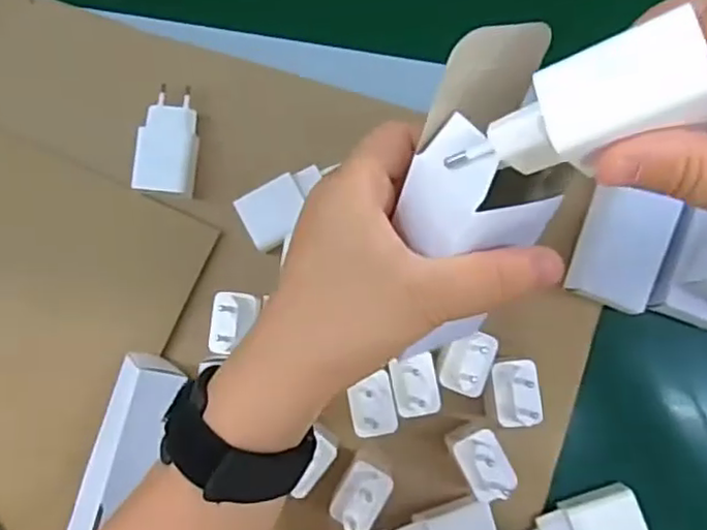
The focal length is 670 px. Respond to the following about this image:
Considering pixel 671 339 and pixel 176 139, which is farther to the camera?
pixel 671 339

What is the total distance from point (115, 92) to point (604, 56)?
393mm

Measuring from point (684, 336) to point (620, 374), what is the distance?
11.6cm

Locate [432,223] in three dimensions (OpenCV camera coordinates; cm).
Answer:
(2.8, -1.5, 24.1)

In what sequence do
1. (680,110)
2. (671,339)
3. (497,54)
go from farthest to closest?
(671,339) → (497,54) → (680,110)

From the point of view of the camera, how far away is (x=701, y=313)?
0.44 metres

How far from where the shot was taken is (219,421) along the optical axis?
0.814 feet

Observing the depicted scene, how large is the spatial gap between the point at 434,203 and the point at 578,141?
0.183 feet

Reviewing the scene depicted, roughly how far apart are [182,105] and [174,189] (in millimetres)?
62

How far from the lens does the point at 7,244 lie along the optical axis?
0.56 metres

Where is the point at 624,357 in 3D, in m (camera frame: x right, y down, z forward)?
(0.242, 0.083, 0.616)

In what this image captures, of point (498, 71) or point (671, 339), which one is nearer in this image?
point (498, 71)

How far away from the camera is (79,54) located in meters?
0.48

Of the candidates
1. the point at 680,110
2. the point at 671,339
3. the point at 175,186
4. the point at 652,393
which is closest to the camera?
the point at 680,110

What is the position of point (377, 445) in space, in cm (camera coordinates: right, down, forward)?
(1.6, 12.2, 45.8)

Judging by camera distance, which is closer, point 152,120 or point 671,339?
point 152,120

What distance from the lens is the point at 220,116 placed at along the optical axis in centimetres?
48.2

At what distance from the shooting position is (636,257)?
1.435 ft

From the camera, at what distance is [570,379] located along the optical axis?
461 mm

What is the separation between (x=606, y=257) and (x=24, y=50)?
427 millimetres

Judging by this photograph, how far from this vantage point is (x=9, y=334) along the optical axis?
21.96 inches

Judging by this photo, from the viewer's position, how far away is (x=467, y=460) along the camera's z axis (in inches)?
16.03

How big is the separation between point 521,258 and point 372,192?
5.6cm
